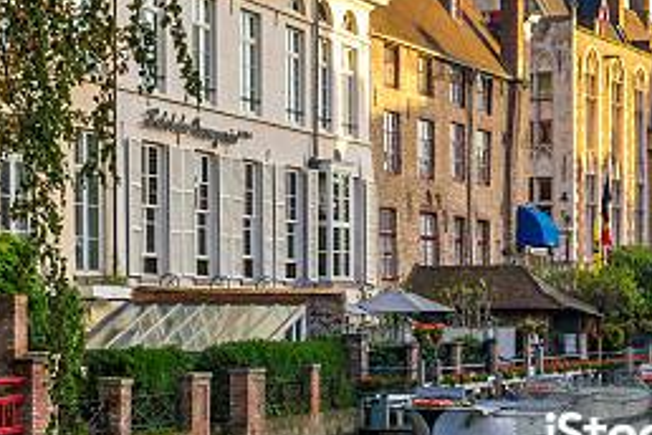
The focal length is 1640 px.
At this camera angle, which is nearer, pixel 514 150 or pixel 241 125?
pixel 241 125

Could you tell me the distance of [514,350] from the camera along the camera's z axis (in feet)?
130

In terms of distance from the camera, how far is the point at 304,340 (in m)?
30.4

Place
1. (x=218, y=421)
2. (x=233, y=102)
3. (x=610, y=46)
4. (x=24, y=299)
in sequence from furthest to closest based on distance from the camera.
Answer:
(x=610, y=46) → (x=233, y=102) → (x=218, y=421) → (x=24, y=299)

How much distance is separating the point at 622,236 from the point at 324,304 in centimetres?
2862

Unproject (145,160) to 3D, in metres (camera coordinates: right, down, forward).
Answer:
(-3.27, -1.03, 29.95)

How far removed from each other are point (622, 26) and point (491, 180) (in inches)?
697

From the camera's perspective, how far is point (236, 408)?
83.9 feet

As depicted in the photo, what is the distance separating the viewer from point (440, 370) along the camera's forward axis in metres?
33.5

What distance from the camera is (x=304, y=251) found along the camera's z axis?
35.6 metres

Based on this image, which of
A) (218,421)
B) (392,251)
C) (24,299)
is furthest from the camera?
(392,251)

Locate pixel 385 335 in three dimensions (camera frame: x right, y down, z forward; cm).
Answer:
(129, 255, 3543)

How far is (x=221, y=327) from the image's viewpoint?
2936cm

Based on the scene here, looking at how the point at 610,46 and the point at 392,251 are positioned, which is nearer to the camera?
the point at 392,251

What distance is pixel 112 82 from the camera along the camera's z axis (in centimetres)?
1313

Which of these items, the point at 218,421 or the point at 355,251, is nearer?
the point at 218,421

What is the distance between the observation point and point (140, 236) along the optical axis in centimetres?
2960

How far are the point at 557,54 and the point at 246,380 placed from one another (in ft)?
101

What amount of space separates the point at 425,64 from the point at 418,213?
4142 millimetres

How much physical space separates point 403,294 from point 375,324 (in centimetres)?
202

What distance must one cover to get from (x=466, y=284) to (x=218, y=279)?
394 inches

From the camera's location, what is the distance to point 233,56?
3266 cm

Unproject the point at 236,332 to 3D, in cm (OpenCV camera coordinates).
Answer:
(-162, 208, 2965)
